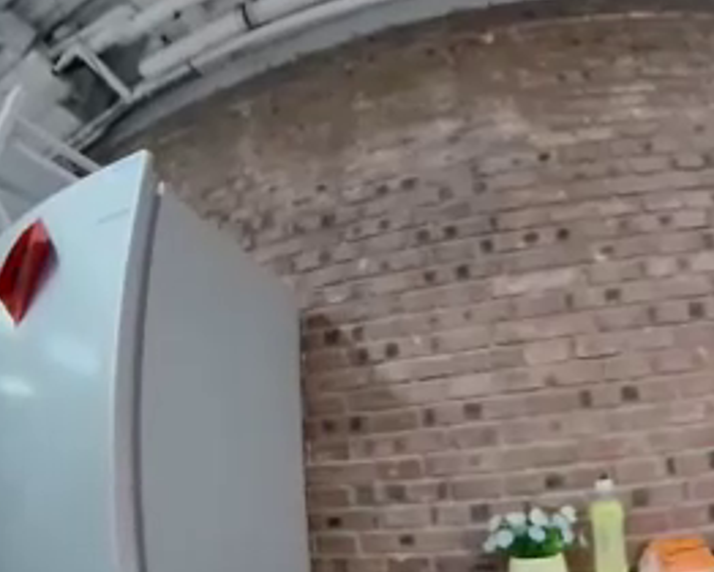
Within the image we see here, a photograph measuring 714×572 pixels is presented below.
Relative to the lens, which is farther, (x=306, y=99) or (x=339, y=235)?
(x=306, y=99)

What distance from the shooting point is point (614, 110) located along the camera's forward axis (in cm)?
104.2

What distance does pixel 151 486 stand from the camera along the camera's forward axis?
50.8 cm

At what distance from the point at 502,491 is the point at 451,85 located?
118.9cm

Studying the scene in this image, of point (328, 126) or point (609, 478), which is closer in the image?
point (609, 478)

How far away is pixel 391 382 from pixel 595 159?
80.2 cm

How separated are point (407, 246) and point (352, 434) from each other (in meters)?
0.510

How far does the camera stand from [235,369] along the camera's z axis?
771mm

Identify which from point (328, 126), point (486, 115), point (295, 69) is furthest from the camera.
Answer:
point (295, 69)

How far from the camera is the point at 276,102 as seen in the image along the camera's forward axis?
154.5 cm

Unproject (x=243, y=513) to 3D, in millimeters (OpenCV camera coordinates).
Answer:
(-218, 399, 669)

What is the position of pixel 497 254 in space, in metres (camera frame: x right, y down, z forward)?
(0.345, -0.087, 1.007)

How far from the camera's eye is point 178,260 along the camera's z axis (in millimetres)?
685

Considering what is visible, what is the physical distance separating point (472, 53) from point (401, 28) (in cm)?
32.4

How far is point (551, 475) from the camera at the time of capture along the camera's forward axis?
764 millimetres

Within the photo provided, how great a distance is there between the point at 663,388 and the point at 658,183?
53.8 centimetres

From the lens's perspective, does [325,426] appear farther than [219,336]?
Yes

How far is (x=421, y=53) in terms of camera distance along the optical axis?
54.33 inches

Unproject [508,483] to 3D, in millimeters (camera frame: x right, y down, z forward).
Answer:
(330, 429, 793)

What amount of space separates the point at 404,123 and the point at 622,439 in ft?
3.516

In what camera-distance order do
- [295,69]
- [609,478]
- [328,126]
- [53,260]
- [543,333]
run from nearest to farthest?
1. [53,260]
2. [609,478]
3. [543,333]
4. [328,126]
5. [295,69]

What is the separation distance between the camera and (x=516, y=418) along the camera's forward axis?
84.2 cm

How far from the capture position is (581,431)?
77.6 centimetres
